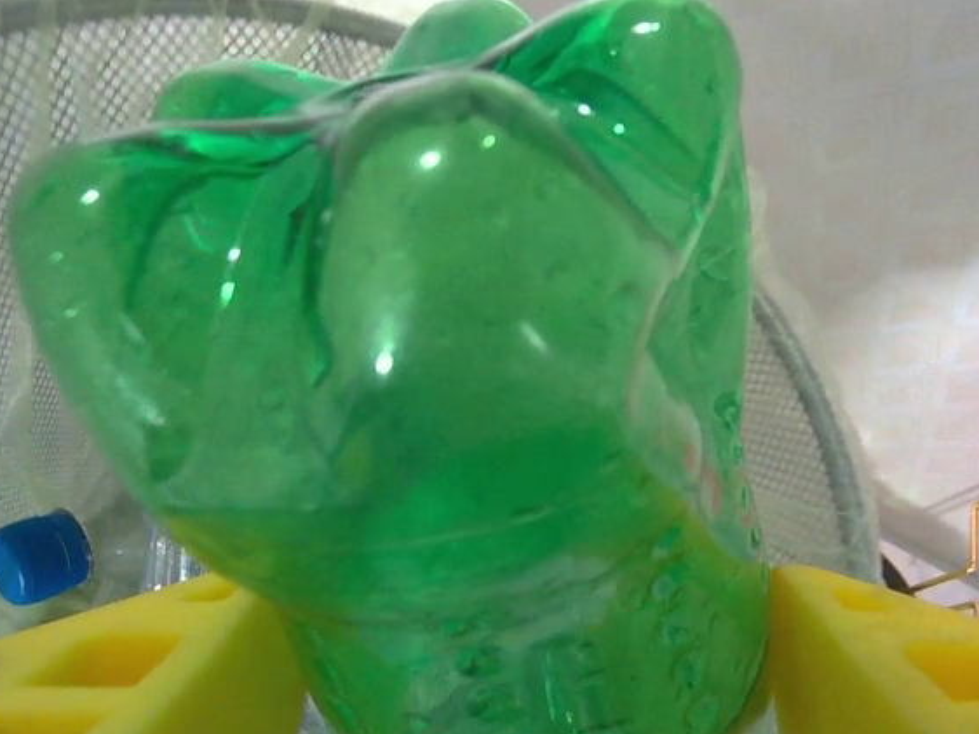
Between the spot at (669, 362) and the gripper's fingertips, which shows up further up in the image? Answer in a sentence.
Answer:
In the image, the spot at (669, 362) appears further up.
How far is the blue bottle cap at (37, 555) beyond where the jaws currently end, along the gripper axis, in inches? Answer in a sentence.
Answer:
The blue bottle cap at (37, 555) lies ahead of the gripper tips, along the gripper axis, by 3.3 inches.
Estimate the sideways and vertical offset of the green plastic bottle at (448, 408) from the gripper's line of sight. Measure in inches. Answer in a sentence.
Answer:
Along its own axes, the gripper should go toward the green plastic bottle at (448, 408) by 0.3 inches to the left and 1.5 inches up.
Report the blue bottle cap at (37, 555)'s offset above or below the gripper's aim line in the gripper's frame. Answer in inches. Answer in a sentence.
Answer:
The up/down offset of the blue bottle cap at (37, 555) from the tool axis, in the gripper frame, is 2.9 inches down.
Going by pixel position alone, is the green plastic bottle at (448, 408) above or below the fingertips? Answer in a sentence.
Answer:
In the shot, the green plastic bottle at (448, 408) is above the fingertips.
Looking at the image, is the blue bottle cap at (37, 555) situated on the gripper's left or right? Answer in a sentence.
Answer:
Relative to the gripper, the blue bottle cap at (37, 555) is on the left.
